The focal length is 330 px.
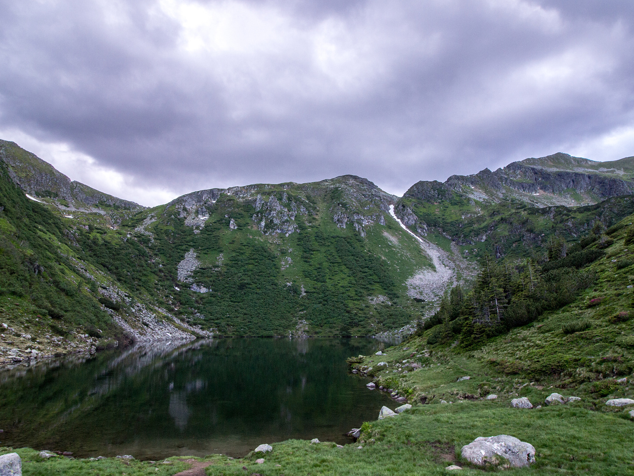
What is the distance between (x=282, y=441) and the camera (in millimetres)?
24814

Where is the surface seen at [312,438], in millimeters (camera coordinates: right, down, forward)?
(-534, 15546, 25212)

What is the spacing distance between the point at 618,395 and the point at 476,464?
1151 cm

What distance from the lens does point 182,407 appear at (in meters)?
33.6

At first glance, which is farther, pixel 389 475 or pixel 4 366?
pixel 4 366

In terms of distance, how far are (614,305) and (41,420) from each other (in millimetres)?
51870

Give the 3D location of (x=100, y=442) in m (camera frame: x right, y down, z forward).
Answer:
(-15.83, 14.93, 22.12)

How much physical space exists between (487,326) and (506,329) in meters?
2.63

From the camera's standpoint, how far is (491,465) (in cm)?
1444

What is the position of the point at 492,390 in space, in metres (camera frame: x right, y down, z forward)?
(14.28, 12.73, 28.67)

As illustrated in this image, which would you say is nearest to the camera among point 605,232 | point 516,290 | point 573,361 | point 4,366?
point 573,361

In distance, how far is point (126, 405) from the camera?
31977mm

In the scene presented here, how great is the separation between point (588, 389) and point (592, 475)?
13.0m

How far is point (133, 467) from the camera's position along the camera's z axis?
16.6 m

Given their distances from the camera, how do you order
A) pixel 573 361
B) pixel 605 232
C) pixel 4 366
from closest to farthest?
pixel 573 361
pixel 4 366
pixel 605 232

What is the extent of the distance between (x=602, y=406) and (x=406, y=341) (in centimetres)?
5785

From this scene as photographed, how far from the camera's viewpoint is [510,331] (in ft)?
143

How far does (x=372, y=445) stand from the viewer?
19.7m

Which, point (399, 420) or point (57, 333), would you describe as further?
point (57, 333)

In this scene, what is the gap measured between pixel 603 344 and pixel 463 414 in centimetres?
1354

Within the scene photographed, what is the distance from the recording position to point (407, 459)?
1652cm

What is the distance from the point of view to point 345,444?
23916 mm

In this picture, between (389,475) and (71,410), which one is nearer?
(389,475)
